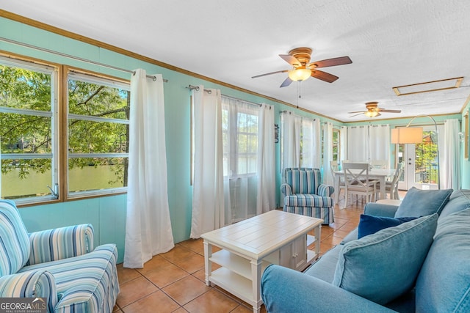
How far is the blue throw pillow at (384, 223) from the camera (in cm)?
140.2
